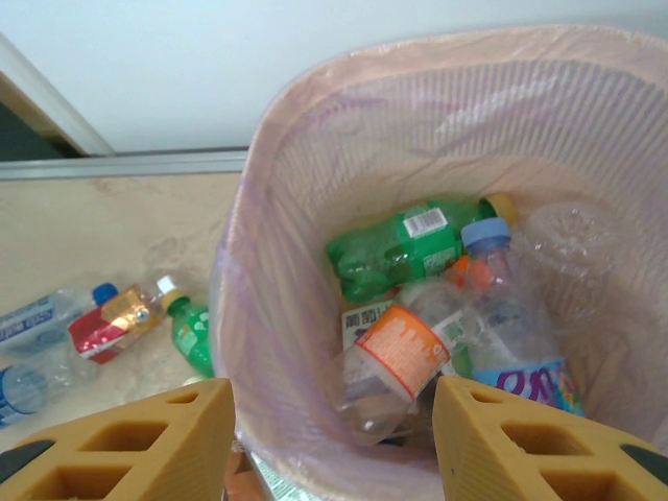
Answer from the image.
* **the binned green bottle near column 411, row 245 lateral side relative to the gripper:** right
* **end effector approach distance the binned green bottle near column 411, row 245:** 22.4 centimetres
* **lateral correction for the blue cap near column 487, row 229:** right
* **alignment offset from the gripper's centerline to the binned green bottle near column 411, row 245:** right 6.0 centimetres and down 7.3 centimetres
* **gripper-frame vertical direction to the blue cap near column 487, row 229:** down
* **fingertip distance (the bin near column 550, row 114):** 26.5 centimetres
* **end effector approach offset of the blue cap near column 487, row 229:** 19.4 centimetres
